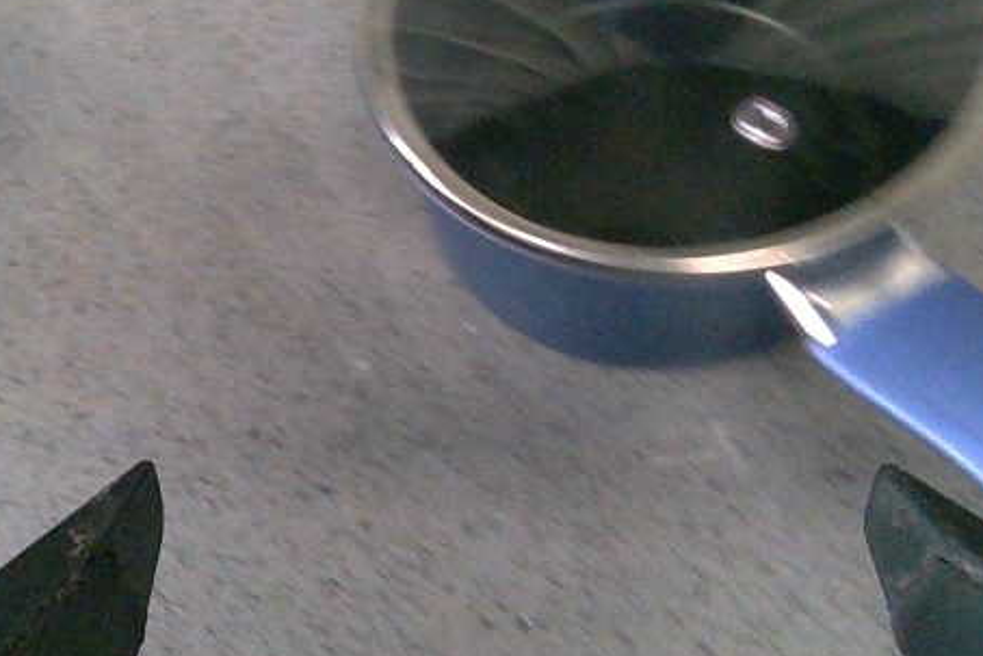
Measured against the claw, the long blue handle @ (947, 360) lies right.
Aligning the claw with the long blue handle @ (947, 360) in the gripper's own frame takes 10.3 cm right and 3.4 cm down.
